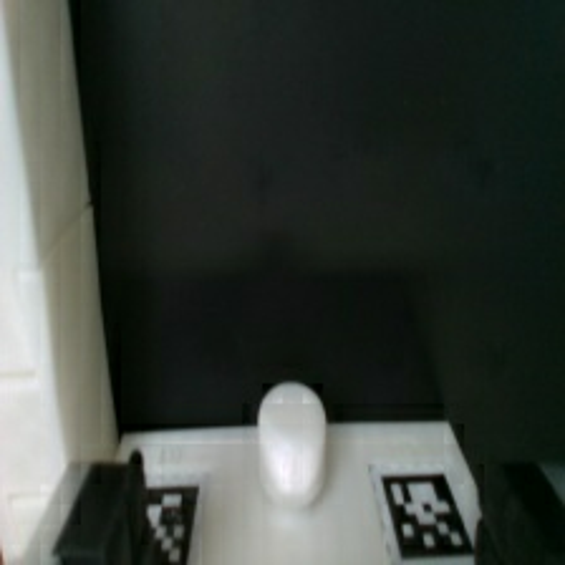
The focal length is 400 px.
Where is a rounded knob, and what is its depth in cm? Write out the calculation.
Location: (293, 442)
Endpoints: (258, 443), (326, 443)
Apparent size = 326 - 258 = 68 px
Physical size ≈ 1.9 cm
Depth = focal length * physical size / apparent size = 400 * 1.9 / 68 = 11.2 cm
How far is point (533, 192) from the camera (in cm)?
12.6
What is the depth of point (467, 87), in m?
0.118
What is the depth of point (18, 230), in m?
0.093
